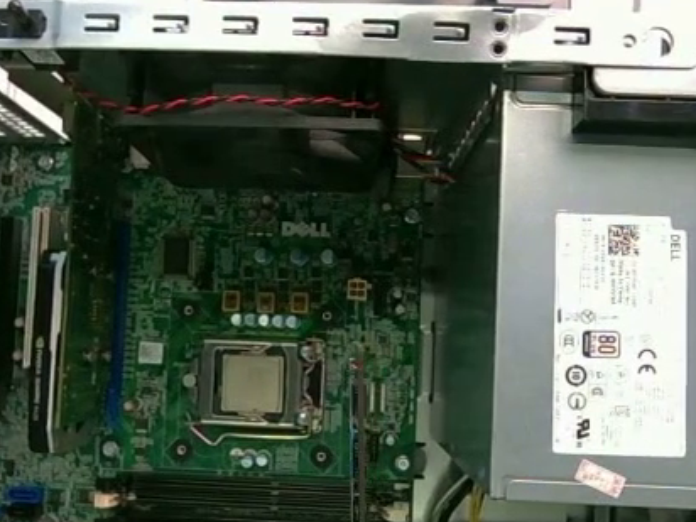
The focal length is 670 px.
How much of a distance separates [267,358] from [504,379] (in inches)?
6.40

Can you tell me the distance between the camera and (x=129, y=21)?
0.21m

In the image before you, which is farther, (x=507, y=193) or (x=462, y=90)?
(x=462, y=90)

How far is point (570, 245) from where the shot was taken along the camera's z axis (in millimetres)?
223

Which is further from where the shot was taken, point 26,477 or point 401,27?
point 26,477

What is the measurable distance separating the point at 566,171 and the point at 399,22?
0.237ft

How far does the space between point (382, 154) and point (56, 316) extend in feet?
0.51

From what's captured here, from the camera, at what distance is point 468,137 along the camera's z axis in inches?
10.94

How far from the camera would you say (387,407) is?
0.35m

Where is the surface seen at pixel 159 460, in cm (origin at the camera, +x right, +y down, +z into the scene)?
(-10.1, 10.6, 34.7)

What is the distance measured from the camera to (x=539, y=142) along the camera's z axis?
227mm

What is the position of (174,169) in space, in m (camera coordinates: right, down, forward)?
(-0.073, -0.038, 0.282)

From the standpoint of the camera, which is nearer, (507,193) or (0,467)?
(507,193)

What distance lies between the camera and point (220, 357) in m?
0.35

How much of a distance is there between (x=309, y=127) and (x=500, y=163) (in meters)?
0.06

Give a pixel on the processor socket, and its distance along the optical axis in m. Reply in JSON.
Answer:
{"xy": [244, 384], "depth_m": 0.348}

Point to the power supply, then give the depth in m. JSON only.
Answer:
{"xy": [624, 338], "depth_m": 0.219}

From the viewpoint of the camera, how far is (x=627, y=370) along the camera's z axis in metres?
0.22

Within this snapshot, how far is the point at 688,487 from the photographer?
21.3cm
